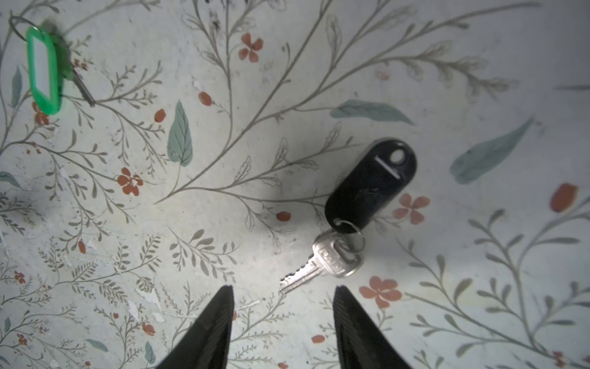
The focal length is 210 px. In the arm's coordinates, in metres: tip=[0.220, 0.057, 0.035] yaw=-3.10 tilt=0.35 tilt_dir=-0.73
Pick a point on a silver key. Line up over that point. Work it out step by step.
Silver key: at (330, 259)
Going straight down, the gripper lands at: (293, 262)
Offset right in the picture ≈ 0.020 m
Offset up in the picture ≈ 0.006 m
Picture right, in the arm's axes = (cos(yaw), sin(yaw)) = (cos(-3.10), sin(-3.10)) = (-0.999, -0.042)
Picture up, in the arm's axes = (-sin(yaw), cos(yaw)) = (0.042, -0.999)
Move = offset right × picture right + offset up × picture up = 0.020 × (-0.999, -0.042) + 0.006 × (0.042, -0.999) = (-0.020, -0.007) m
New position = tip + move = (0.220, 0.057) + (-0.020, -0.007) = (0.200, 0.050) m
Distance to move = √((-0.020)² + (-0.007)²) = 0.021 m
Already lined up (within 0.02 m)? 0.021 ≥ 0.02, so no
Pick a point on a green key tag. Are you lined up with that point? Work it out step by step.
Green key tag: at (46, 80)
Going straight down, the gripper lands at: (293, 262)
Offset right in the picture ≈ -0.150 m
Offset up in the picture ≈ 0.097 m
Picture right, in the arm's axes = (cos(yaw), sin(yaw)) = (cos(-3.10), sin(-3.10)) = (-0.999, -0.042)
Picture up, in the arm's axes = (-sin(yaw), cos(yaw)) = (0.042, -0.999)
Move = offset right × picture right + offset up × picture up = -0.150 × (-0.999, -0.042) + 0.097 × (0.042, -0.999) = (0.154, -0.091) m
New position = tip + move = (0.220, 0.057) + (0.154, -0.091) = (0.374, -0.034) m
Distance to move = √(0.154² + (-0.091)²) = 0.179 m
Lined up (within 0.02 m)? 0.179 ≥ 0.02, so no
